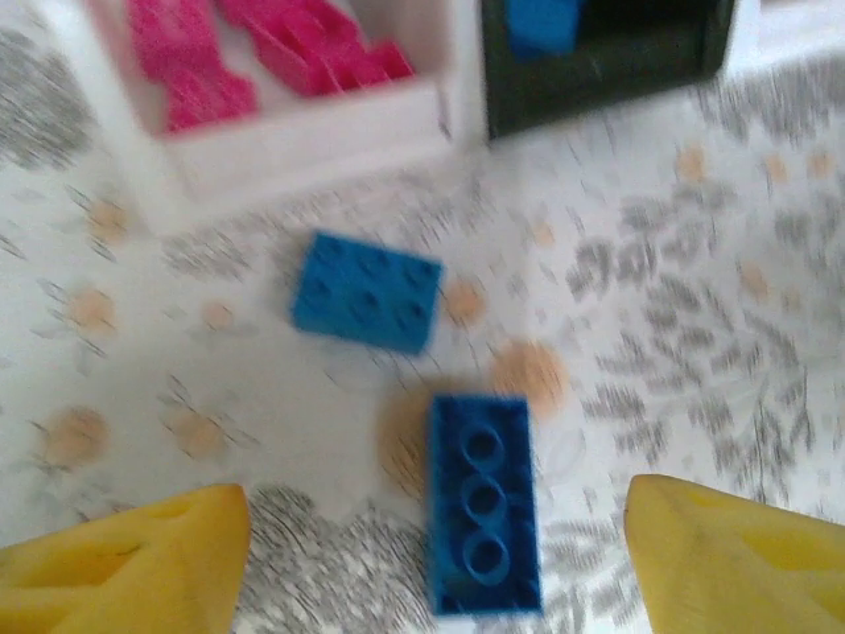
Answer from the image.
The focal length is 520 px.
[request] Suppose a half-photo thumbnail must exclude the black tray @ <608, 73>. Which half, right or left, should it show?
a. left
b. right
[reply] a
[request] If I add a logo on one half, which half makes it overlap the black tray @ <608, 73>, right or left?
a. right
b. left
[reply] a
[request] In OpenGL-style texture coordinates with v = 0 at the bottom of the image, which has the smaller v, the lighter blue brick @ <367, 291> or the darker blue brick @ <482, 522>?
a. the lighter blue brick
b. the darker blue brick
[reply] b
